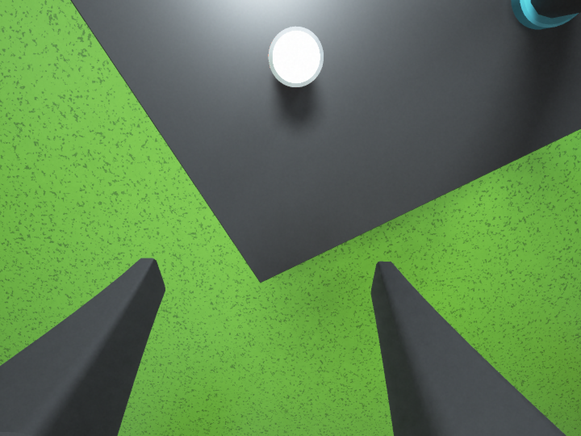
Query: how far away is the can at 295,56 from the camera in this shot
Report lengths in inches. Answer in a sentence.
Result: The z-distance from the camera to the can at 295,56 is 12.9 inches.
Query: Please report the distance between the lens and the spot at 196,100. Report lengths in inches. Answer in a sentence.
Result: From the viewpoint of this photo, the spot at 196,100 is 18.3 inches away.
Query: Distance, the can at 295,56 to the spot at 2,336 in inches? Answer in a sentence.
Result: From the can at 295,56 to the spot at 2,336 it is 74.7 inches.
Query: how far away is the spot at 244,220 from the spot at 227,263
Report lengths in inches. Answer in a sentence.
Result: The vector from the spot at 227,263 to the spot at 244,220 has a length of 36.9 inches.
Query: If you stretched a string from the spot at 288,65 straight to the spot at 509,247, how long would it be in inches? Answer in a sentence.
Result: A string stretched from the spot at 288,65 to the spot at 509,247 would measure 57.4 inches.
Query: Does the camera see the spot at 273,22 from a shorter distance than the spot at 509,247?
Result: yes
